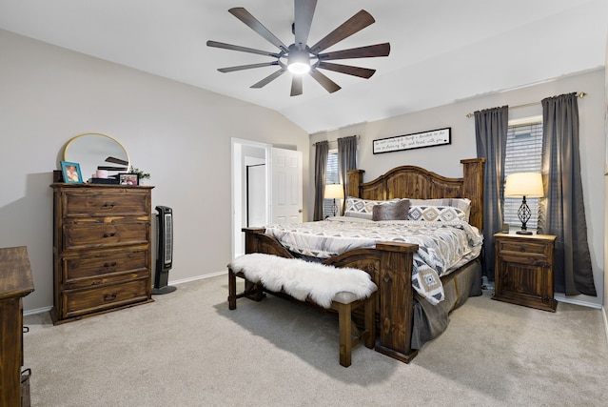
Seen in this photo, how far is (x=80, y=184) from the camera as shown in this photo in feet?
9.46

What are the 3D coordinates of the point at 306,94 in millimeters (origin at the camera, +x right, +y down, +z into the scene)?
(46, -1729, 4711)

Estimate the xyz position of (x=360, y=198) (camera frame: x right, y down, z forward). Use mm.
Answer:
(936, -79, 4924)

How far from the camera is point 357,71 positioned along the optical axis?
2741 millimetres

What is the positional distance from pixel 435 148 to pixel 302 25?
2.91 meters

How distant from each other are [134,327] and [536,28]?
4669 millimetres

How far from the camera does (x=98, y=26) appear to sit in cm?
286

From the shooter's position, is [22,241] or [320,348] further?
[22,241]

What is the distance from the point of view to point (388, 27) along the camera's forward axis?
284cm

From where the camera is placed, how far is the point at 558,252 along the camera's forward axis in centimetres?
319

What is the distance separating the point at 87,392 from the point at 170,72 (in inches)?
139

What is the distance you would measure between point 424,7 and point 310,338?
295cm

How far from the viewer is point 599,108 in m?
3.03

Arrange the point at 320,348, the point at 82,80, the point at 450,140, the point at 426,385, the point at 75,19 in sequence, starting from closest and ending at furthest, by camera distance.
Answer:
the point at 426,385 → the point at 320,348 → the point at 75,19 → the point at 82,80 → the point at 450,140

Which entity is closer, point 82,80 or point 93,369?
point 93,369

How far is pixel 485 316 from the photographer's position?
283cm

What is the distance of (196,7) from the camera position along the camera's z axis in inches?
100

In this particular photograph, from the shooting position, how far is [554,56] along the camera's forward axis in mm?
3068

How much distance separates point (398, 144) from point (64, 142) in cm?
434

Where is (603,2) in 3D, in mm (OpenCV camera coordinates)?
(2492, -1669, 2453)

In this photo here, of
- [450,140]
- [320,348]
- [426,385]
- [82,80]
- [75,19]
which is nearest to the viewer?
[426,385]

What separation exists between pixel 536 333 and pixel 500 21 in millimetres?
2792

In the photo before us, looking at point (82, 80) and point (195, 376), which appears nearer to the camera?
point (195, 376)
